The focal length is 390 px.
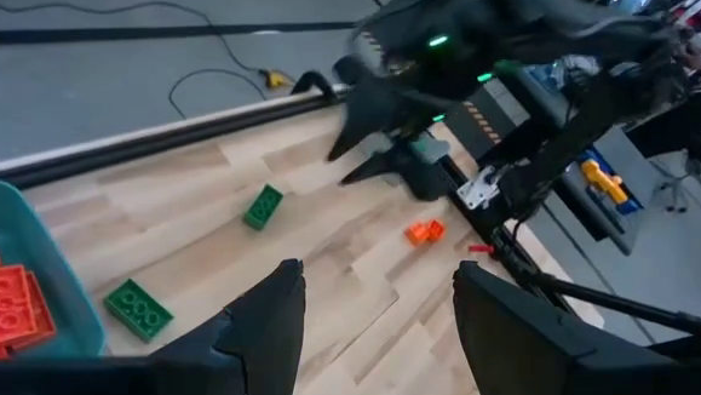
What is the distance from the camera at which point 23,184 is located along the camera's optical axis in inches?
16.27

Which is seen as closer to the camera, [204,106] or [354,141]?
[354,141]

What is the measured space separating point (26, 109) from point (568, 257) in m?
2.934

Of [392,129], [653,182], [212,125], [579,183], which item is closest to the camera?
[392,129]

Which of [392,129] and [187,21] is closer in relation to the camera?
[392,129]

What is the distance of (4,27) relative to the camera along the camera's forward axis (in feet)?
4.604

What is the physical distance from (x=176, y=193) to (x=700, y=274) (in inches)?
187.25

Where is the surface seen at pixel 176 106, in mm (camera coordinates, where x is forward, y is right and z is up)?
(1625, -726, 380)

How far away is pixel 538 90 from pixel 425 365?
2.573ft

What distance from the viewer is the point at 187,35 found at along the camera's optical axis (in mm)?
1878

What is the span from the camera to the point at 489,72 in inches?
14.98

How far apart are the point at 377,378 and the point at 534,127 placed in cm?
79.9

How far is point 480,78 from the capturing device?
1.266ft

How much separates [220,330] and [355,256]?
1.812 ft

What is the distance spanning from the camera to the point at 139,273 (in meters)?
0.435

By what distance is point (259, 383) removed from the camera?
65 millimetres

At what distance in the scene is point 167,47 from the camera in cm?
177.0

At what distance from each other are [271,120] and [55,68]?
4.143ft

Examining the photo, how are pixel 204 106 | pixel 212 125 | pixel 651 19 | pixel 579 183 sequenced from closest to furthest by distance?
pixel 651 19, pixel 212 125, pixel 579 183, pixel 204 106

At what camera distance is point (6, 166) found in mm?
409

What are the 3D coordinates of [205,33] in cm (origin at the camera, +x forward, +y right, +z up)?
(195.5, -72.5, 81.7)

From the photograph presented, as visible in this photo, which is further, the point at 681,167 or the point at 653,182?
the point at 681,167

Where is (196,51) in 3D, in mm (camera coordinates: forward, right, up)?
(1859, -730, 691)
